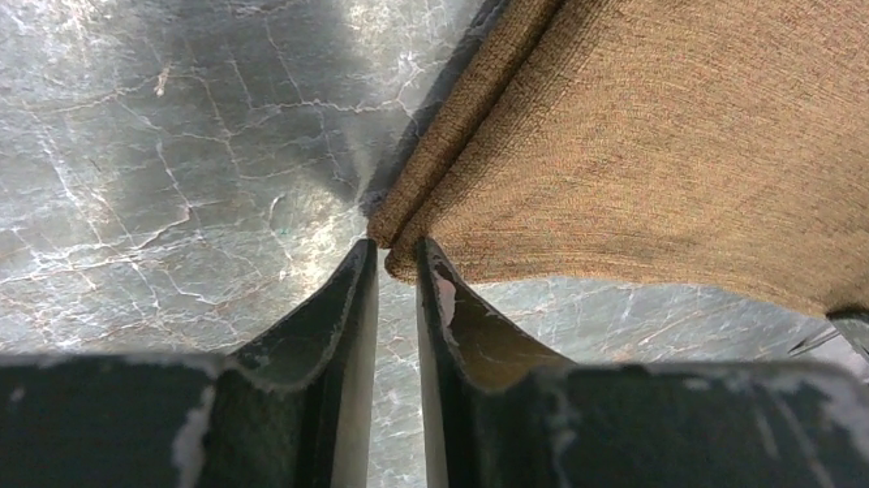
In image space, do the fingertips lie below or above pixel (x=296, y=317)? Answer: above
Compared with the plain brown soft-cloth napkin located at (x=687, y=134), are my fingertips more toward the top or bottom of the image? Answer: bottom
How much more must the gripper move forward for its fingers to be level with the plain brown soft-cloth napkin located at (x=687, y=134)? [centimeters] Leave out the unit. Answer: 3.6
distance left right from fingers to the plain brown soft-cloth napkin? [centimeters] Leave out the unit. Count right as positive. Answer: 8.8
